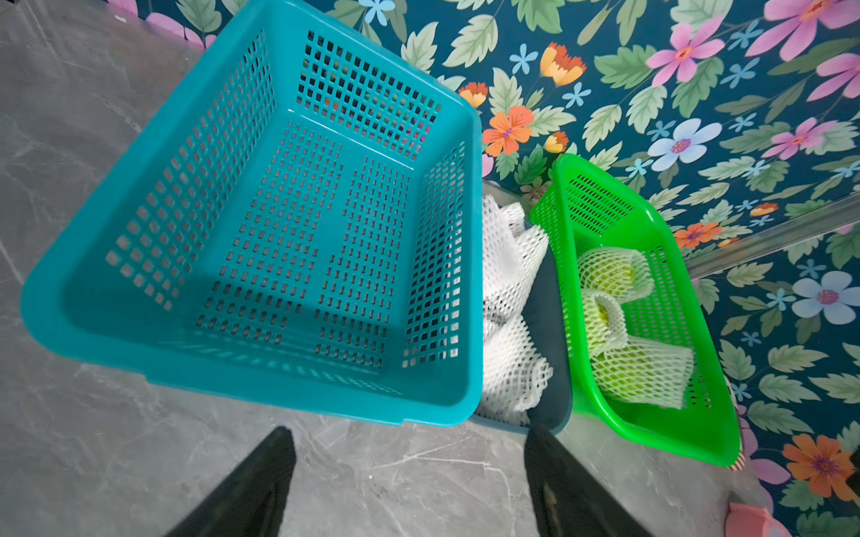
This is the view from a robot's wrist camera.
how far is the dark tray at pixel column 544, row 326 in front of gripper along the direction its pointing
9.0 inches
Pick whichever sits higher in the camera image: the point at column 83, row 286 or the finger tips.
The point at column 83, row 286
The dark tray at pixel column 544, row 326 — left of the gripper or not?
No
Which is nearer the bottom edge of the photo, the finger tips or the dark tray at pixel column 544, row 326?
The finger tips
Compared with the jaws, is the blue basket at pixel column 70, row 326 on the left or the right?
Left
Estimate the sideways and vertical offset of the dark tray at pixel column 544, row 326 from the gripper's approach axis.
6.1 inches right, 5.1 inches down
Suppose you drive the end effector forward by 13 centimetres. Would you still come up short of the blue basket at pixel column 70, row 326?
No
